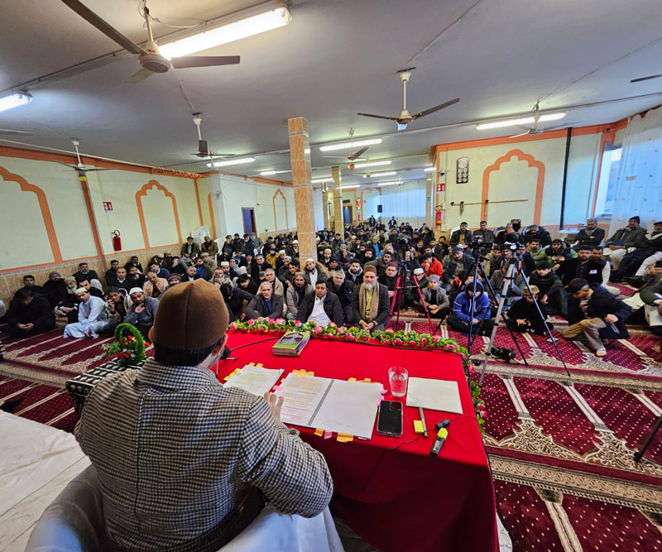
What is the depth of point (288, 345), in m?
1.94
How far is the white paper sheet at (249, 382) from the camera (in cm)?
160.8
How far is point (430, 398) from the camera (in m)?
1.42
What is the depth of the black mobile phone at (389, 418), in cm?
126.7
